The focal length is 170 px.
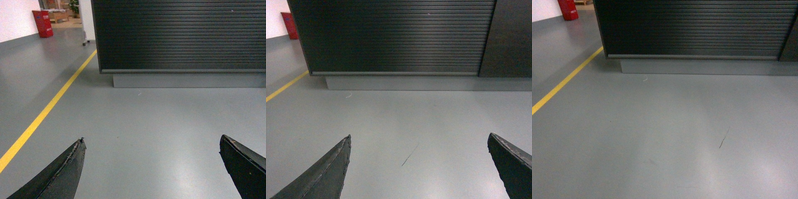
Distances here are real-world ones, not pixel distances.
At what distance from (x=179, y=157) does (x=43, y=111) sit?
3.012ft

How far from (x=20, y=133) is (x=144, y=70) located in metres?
0.923

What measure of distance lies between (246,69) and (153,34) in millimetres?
780

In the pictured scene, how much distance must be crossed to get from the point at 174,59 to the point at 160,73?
15.1 cm

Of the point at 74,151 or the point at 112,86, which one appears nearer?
the point at 74,151

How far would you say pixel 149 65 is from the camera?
1.294 m

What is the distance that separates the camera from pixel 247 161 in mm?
77

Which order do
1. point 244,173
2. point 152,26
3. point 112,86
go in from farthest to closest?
1. point 112,86
2. point 152,26
3. point 244,173

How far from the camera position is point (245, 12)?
1111 millimetres

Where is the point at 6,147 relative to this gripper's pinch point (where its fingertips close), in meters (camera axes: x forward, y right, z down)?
(0.756, -0.687, 0.213)

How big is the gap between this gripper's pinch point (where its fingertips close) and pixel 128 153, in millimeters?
766

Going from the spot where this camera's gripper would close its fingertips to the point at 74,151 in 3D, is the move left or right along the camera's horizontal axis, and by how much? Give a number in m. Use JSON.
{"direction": "left", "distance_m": 0.041}

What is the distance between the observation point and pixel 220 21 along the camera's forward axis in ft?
3.737

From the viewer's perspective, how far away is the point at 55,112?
112.2cm

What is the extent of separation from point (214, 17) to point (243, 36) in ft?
0.858

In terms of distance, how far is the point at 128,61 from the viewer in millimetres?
1283

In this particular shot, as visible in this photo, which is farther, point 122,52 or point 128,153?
point 122,52

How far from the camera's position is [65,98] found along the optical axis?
129.2cm

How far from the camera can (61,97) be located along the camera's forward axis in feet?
4.239

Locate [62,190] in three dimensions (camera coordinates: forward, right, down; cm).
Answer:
(7.5, -3.4, 4.0)

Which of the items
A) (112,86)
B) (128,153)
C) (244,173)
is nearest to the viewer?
(244,173)

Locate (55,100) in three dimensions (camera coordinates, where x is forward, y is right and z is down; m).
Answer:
(1.253, -0.620, -0.014)

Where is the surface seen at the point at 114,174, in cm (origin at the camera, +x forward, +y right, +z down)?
(72.3, -10.1, 31.9)

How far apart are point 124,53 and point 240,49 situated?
34.02 inches

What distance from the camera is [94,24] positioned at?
1.163 m

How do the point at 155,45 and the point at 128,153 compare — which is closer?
the point at 128,153

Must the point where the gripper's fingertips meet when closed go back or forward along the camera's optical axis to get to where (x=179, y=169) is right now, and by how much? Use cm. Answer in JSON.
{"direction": "forward", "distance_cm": 65.0}
